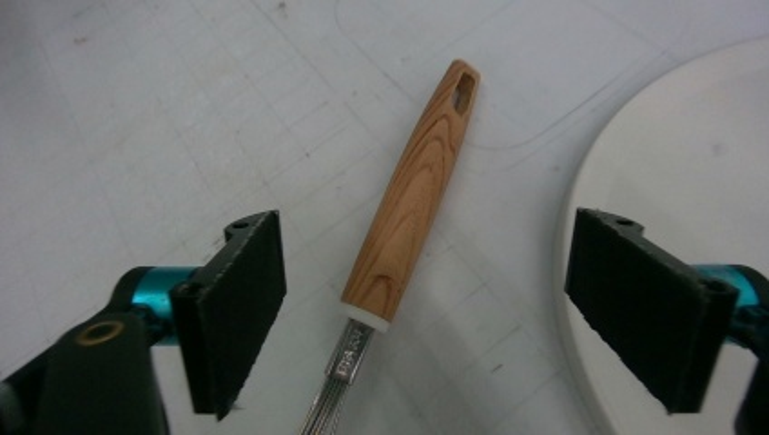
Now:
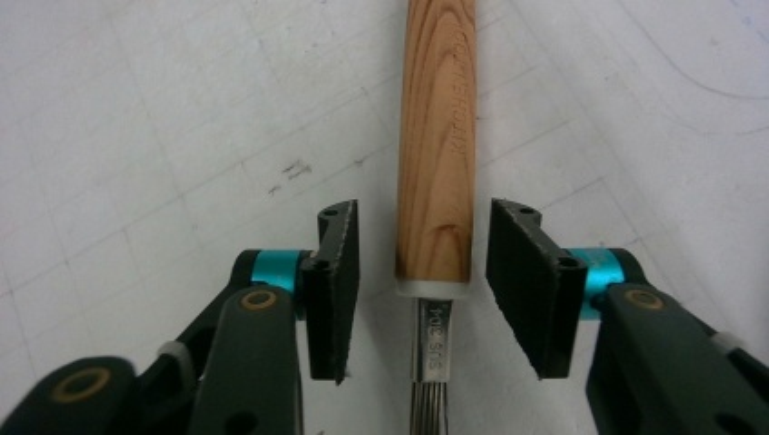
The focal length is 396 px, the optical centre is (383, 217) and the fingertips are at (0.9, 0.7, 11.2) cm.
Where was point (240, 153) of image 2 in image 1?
[182, 237]
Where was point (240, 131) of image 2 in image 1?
[182, 222]
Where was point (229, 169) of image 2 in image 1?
[174, 249]
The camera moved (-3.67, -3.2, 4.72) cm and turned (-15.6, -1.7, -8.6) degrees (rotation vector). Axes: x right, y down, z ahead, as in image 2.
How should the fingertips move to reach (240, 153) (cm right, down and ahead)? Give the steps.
In image 1: (182, 237)
Lens distortion: small
Without the rotation = (182, 237) rotated by (15.6, 1.7, 8.6) degrees = (198, 98)
Shift in y = 98 - 153 = -55 px
Pixels from centre = 98 - 217 = -119 px
Depth = (focal length * move down - pixels from centre * move ahead) / shift = (396 * (-3.2) - (-119) * 4.72) / (-55) = (-1267.2 - (-561.68)) / (-55) = -705.52 / (-55) = 12.8 cm
Right of the camera = (x - centre x) * depth / focal length = (240 - 383) * 12.8 / 396 = -4.6 cm
Down from the camera = (y - centre y) * depth / focal length = (153 - 217) * 12.8 / 396 = -2.1 cm
Offset = (right, down, depth) - fingertips = (-4.6, -2.1, 12.8) - (0.9, 0.7, 11.2) = (-5.5, -2.8, 1.6) cm
Would closing now pinch that exact spot? no
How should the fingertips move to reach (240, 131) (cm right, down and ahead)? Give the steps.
In image 1: (182, 222)
Lens distortion: small
Without the rotation = (182, 222) rotated by (15.6, 1.7, 8.6) degrees = (198, 82)
Shift in y = 82 - 131 = -49 px
Pixels from centre = 82 - 217 = -135 px
Depth = (focal length * move down - pixels from centre * move ahead) / shift = (396 * (-3.2) - (-135) * 4.72) / (-49) = (-1267.2 - (-637.2)) / (-49) = -630 / (-49) = 12.9 cm
Right of the camera = (x - centre x) * depth / focal length = (240 - 383) * 12.9 / 396 = -4.7 cm
Down from the camera = (y - centre y) * depth / focal length = (131 - 217) * 12.9 / 396 = -2.8 cm
Offset = (right, down, depth) - fingertips = (-4.7, -2.8, 12.9) - (0.9, 0.7, 11.2) = (-5.6, -3.5, 1.7) cm
Would closing now pinch that exact spot? no
